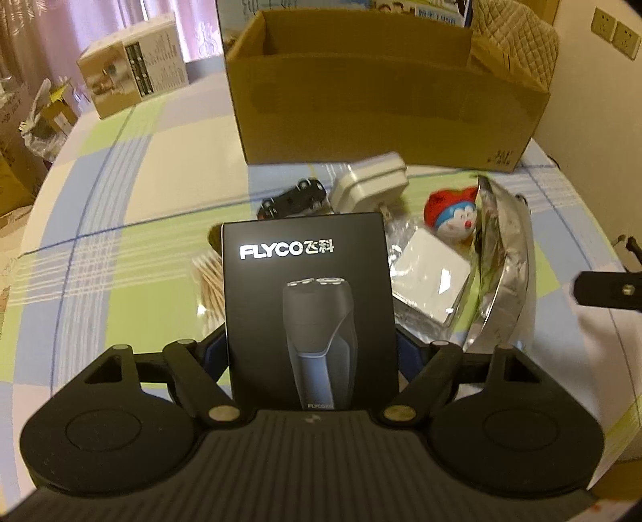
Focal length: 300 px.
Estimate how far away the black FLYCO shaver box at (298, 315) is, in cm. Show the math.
Real span ≈ 7.4 cm
Endpoints: (226, 321), (392, 308)
Apparent span = √((392 − 226)² + (321 − 308)²) = 167 px
Depth = focal length × real span ÷ apparent span = 300 × 7.4 ÷ 167 = 13.3 cm
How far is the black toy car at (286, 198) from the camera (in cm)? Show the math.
Real span ≈ 6.2 cm
Endpoints: (261, 203), (325, 192)
Apparent span = √((325 − 261)² + (203 − 192)²) = 65 px
Depth = focal length × real span ÷ apparent span = 300 × 6.2 ÷ 65 = 28.6 cm
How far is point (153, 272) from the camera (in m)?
0.250
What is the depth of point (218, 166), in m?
0.322
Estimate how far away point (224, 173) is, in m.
0.315
